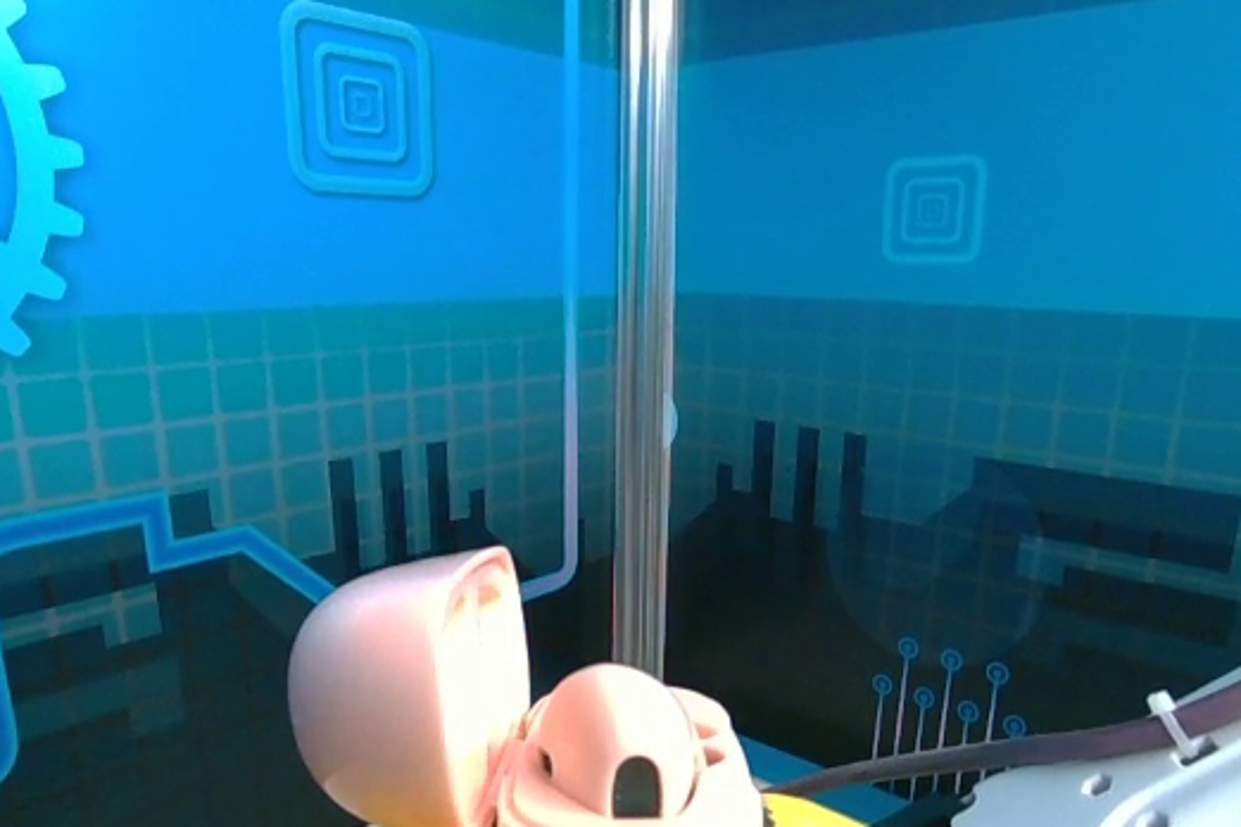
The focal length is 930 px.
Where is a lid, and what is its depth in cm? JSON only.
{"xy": [407, 666], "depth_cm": 7.0}
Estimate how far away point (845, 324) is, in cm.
74.1
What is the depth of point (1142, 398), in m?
0.612
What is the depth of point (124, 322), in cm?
53.5
